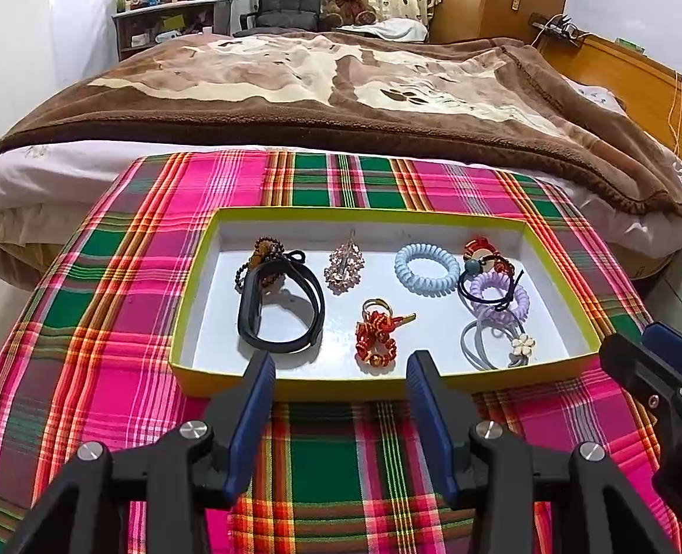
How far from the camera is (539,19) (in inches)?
54.61

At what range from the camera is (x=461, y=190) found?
389 millimetres

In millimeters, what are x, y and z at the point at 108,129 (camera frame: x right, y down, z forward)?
(-394, -247, 484)

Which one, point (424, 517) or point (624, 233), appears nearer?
point (424, 517)

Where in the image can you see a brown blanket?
(345,93)

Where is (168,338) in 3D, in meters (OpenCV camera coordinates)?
(-0.114, 0.041, 0.219)

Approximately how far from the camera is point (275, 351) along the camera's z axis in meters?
0.211

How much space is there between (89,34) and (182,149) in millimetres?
1856

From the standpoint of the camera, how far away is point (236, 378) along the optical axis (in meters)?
0.173

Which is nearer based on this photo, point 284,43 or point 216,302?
point 216,302

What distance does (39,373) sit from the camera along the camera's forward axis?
0.177 meters

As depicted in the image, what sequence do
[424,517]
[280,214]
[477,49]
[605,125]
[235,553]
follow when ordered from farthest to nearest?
[477,49] > [605,125] > [280,214] > [424,517] > [235,553]

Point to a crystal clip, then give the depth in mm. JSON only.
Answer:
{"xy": [345, 263], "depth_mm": 278}

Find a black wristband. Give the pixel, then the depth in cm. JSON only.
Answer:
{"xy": [280, 313], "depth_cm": 24.3}

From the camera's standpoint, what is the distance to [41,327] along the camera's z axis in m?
0.202

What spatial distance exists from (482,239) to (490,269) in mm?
29

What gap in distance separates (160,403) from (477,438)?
0.181 meters

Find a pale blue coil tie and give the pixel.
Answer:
[427, 269]

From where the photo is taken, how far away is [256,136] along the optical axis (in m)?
0.510

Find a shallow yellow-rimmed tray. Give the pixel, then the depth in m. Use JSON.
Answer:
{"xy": [209, 241], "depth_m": 0.255}

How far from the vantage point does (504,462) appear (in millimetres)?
65

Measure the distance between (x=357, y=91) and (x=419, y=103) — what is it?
0.164m

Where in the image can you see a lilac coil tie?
(500, 298)
